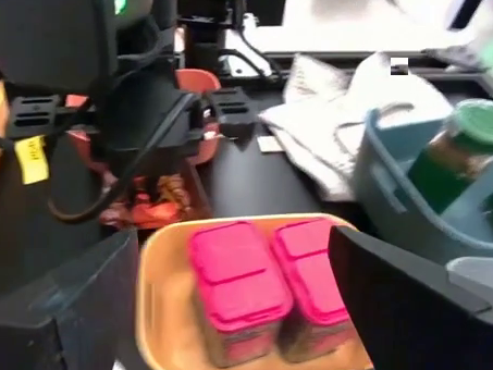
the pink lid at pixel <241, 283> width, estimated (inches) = 1.9
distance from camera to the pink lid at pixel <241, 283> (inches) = 8.0
